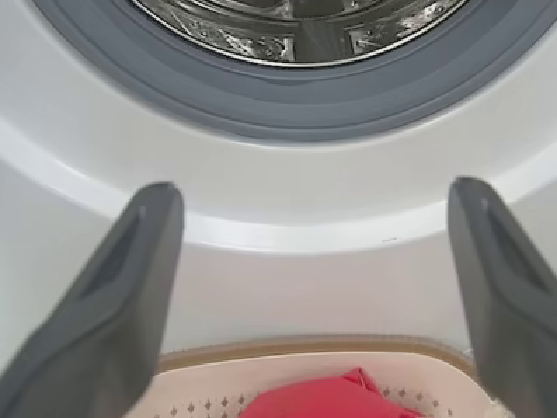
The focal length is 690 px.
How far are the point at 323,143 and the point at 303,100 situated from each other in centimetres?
3.5

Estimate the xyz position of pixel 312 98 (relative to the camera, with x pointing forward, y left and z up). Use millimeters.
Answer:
(431, -22, 71)

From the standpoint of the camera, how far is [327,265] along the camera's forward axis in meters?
0.497

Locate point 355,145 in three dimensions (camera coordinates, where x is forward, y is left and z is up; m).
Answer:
(0.448, -0.052, 0.043)

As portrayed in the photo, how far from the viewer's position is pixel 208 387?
51.7cm

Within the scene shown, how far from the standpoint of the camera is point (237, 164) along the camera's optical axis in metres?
0.460

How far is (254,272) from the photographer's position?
1.663 feet

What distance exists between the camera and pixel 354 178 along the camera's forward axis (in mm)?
463

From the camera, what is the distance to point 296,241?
479mm

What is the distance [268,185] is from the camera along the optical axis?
468 millimetres

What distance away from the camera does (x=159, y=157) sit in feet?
1.487

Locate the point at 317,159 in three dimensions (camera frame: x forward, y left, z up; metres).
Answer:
(0.456, -0.027, 0.034)

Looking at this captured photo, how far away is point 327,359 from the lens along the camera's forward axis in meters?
0.527
